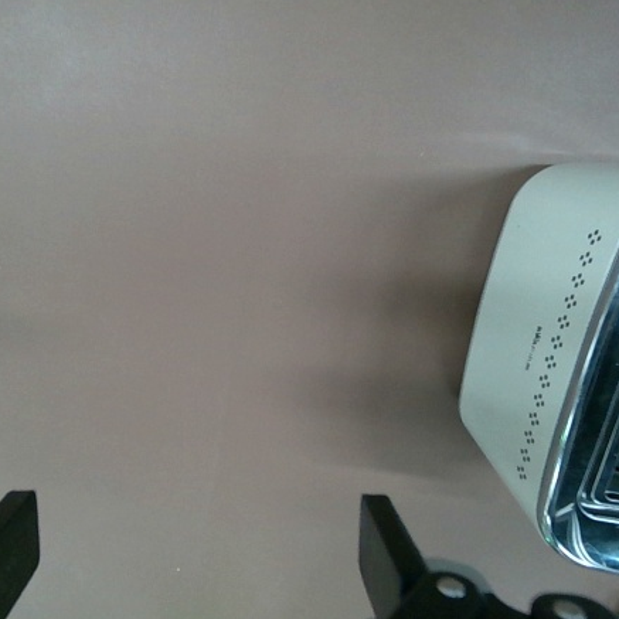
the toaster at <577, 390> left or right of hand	right
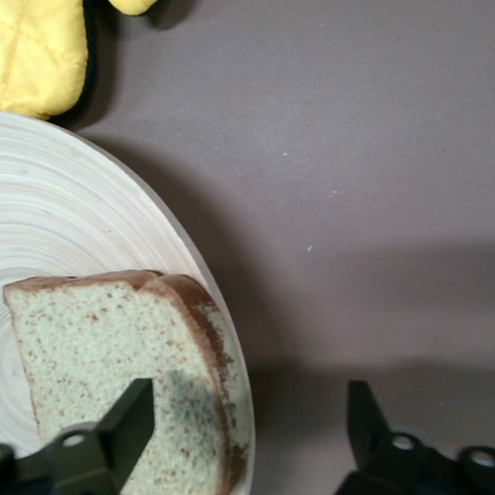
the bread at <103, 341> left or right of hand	left
